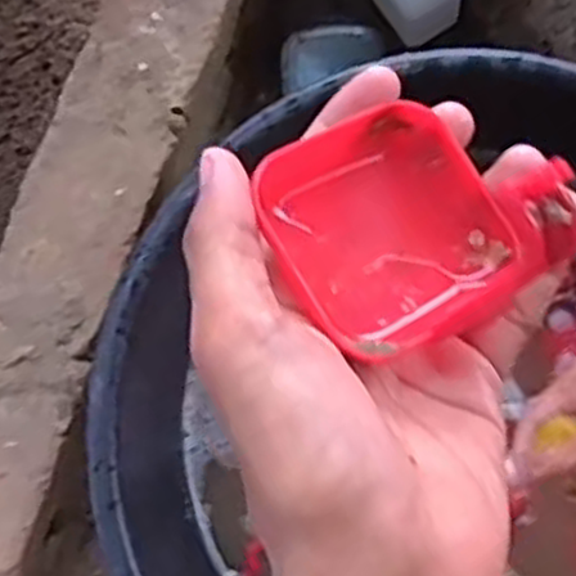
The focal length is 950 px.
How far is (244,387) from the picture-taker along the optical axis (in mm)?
218

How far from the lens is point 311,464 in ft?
0.689

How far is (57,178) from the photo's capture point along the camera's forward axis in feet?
2.656

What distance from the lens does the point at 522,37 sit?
93.3cm

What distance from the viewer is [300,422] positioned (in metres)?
0.213

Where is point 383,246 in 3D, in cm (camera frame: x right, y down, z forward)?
(2.8, -1.2, 27.6)

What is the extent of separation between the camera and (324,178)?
269mm

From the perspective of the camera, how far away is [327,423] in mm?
213

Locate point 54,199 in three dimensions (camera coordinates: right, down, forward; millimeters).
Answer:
(-188, -73, 807)

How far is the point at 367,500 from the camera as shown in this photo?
0.697 ft

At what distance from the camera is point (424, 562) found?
219 millimetres

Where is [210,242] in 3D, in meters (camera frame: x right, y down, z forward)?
(-0.019, -0.012, 0.240)
